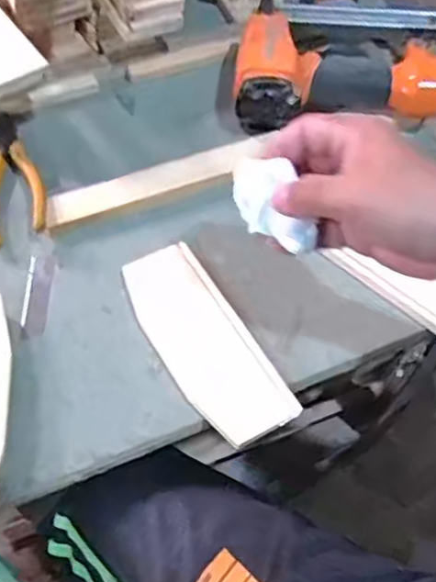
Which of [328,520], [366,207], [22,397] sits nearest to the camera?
[366,207]

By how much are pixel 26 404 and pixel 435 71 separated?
487mm

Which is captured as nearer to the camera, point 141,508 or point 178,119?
point 141,508

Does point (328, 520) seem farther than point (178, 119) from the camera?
Yes

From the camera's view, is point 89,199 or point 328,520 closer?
point 89,199

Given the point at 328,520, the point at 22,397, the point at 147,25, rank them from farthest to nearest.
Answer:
the point at 328,520 > the point at 147,25 > the point at 22,397

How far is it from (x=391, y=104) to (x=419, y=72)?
34 millimetres

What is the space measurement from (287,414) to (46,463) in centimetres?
18.5

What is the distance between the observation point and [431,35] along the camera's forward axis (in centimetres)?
70.0

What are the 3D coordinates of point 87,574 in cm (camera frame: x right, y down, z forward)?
(-10.4, 22.5, 47.4)

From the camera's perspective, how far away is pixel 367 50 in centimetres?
72.9

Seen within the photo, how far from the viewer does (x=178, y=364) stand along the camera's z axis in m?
0.500

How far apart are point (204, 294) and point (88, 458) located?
0.164 m

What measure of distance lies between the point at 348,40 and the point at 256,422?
0.438 m

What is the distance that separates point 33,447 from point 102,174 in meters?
0.283

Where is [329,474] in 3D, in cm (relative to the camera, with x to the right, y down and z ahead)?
(16.6, 27.4, 91.5)

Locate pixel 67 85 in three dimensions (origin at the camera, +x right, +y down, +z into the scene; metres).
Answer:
(-0.147, -0.195, 0.654)

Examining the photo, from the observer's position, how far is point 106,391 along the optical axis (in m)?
0.484

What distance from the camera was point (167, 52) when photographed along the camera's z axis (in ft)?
2.272

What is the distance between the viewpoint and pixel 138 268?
0.546m

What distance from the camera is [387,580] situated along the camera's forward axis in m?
0.428

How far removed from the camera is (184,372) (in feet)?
1.625

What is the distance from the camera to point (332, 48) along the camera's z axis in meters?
0.711
